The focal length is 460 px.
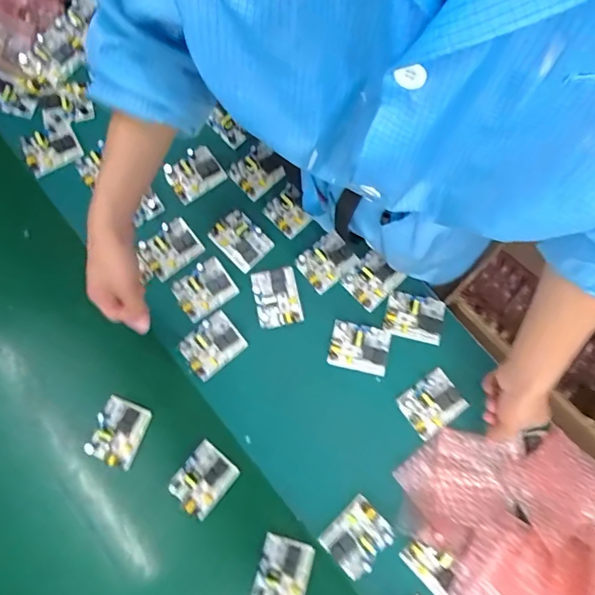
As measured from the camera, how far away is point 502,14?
20.6 cm

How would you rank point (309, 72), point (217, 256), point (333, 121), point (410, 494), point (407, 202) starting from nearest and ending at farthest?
point (309, 72), point (333, 121), point (407, 202), point (410, 494), point (217, 256)

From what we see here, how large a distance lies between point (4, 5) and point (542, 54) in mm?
862

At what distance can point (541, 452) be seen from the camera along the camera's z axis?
0.623 meters

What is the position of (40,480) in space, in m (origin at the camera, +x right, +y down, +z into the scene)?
(-0.452, 0.318, 0.845)

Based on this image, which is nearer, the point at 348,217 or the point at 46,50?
the point at 348,217

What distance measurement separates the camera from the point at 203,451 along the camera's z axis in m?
0.668

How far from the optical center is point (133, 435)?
2.228ft

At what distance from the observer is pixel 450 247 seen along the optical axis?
1.933ft

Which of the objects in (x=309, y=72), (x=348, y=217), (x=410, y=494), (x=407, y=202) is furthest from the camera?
(x=410, y=494)

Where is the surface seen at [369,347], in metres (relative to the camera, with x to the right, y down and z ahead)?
(0.104, 0.071, 0.668)

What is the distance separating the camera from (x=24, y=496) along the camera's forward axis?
2.711 ft

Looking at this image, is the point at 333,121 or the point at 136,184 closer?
the point at 333,121

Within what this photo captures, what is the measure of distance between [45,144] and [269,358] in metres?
0.494

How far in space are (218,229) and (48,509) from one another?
22.67 inches

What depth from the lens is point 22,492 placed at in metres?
0.828

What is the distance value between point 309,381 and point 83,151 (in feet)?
1.715

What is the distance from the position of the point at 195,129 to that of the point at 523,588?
2.147ft

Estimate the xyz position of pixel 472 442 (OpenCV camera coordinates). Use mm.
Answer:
(235, 193, 626)

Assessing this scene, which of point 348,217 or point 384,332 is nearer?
point 348,217

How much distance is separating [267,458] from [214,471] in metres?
0.097

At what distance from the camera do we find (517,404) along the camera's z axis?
1.745ft

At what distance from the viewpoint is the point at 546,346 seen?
49.4 cm
